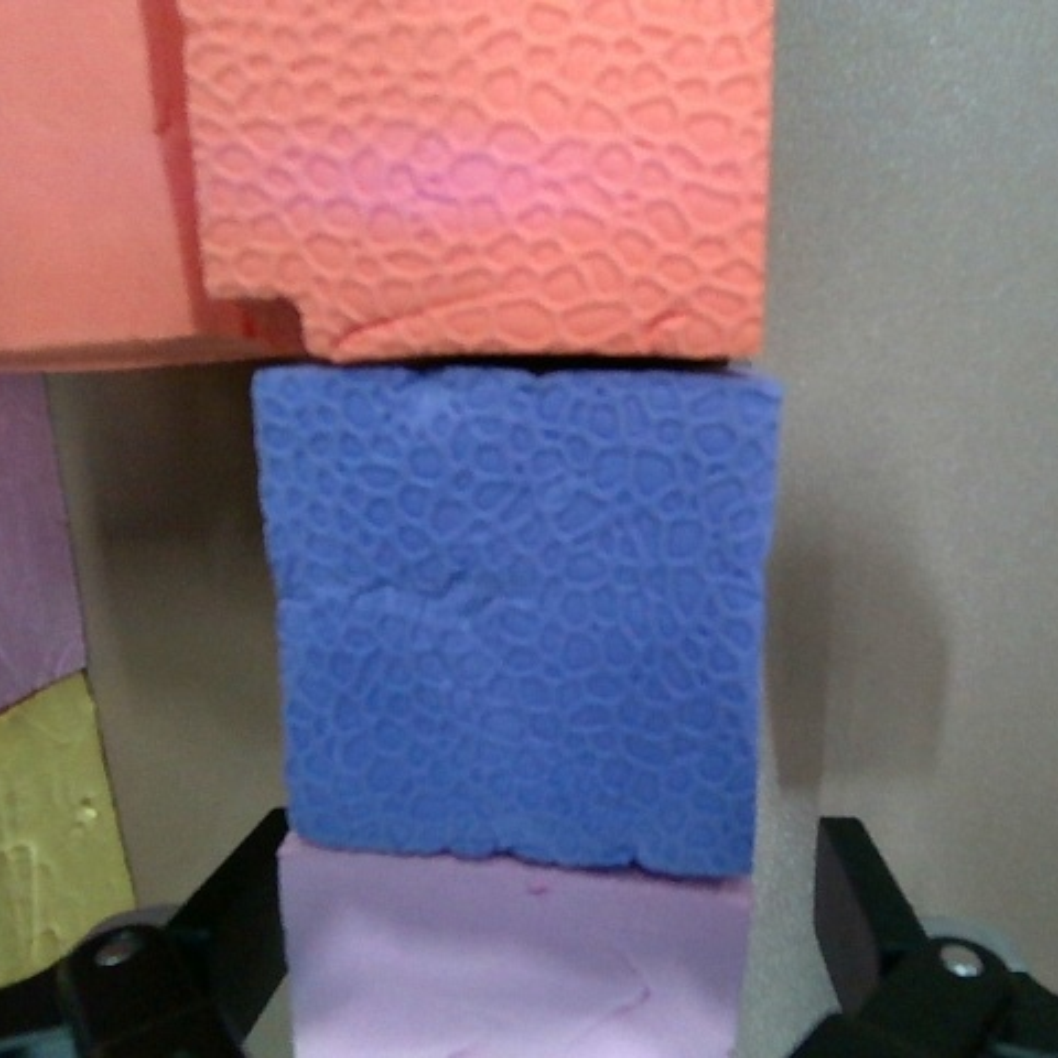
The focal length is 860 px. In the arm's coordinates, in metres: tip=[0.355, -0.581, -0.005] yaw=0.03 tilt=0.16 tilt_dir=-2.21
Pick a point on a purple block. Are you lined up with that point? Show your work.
Purple block: pixel (521, 953)
Going straight down, the gripper lands at: (571, 851)
Gap right in the picture: about 0.005 m (measured in the arm's xy plane; from this camera angle, the point appears left of the landing spot)
Gap up in the picture: about 0.025 m (measured in the arm's xy plane; from this camera angle, the point appears below the landing spot)
Picture right, in the arm's axes = (cos(yaw), sin(yaw)) = (cos(0.03), sin(0.03)) = (1.000, 0.030)
Picture up, in the arm's axes = (-sin(yaw), cos(yaw)) = (-0.030, 1.000)
Move = gap right * picture right + gap up * picture up = 0.005 * (1.000, 0.030) + 0.025 * (-0.030, 1.000) = (0.004, 0.025) m
New position = tip + move = (0.355, -0.581) + (0.004, 0.025) = (0.359, -0.556) m
Distance to move = sqrt(0.004^2 + 0.025^2) = 0.025 m
Lined up (within 0.02 m)? 0.025 >= 0.02, so no
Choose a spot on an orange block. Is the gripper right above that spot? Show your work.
Orange block: pixel (490, 173)
Going straight down, the gripper lands at: (571, 851)
Gap right in the picture: about 0.005 m (measured in the arm's xy plane; from this camera angle, the point appears left of the landing spot)
Gap up in the picture: about 0.113 m
Picture right, in the arm's axes = (cos(yaw), sin(yaw)) = (cos(0.03), sin(0.03)) = (1.000, 0.030)
Picture up, in the arm's axes = (-sin(yaw), cos(yaw)) = (-0.030, 1.000)
Move = gap right * picture right + gap up * picture up = 0.005 * (1.000, 0.030) + 0.113 * (-0.030, 1.000) = (0.002, 0.113) m
New position = tip + move = (0.355, -0.581) + (0.002, 0.113) = (0.357, -0.468) m
Distance to move = sqrt(0.002^2 + 0.113^2) = 0.113 m
Lined up (within 0.02 m)? 0.113 >= 0.02, so no
